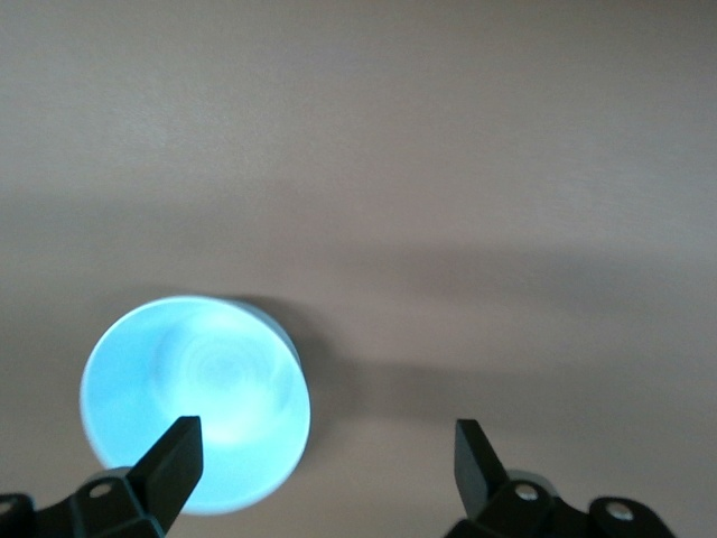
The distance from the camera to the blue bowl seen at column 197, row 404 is 0.26 m.
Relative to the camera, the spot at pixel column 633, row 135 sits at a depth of 0.24 m.
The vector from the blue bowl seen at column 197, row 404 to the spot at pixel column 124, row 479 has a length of 0.15 m.
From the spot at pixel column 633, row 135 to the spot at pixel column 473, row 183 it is 0.09 m.
